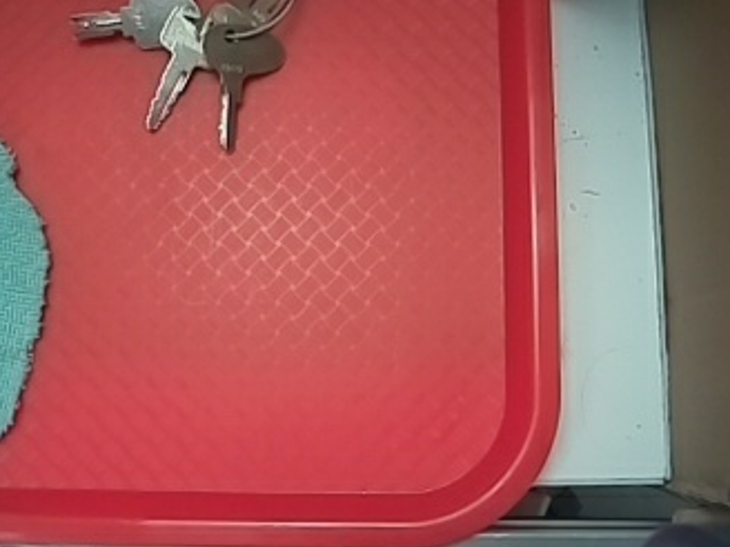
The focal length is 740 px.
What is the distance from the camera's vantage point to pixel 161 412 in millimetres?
277

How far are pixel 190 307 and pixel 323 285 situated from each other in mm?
53

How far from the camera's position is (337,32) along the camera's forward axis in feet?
1.002

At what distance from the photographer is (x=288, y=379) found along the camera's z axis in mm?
280

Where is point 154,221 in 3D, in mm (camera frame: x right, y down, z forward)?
(-83, -21, 289)

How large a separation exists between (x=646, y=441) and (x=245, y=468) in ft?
0.512

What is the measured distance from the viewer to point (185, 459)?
0.899ft

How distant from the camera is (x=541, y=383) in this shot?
0.275m

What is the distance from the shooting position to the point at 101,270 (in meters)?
0.285

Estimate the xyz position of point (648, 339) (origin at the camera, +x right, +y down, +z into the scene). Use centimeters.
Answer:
(11.2, 2.6, 29.2)

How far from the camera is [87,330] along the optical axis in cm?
28.1

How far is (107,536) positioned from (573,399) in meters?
0.185

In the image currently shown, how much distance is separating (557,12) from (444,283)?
0.410 feet

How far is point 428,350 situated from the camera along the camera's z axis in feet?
0.932

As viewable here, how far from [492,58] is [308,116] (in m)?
0.079

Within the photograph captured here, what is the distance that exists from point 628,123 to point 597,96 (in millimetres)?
17

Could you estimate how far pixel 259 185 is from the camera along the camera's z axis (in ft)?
0.962

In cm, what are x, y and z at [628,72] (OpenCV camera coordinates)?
(10.9, -8.3, 31.0)
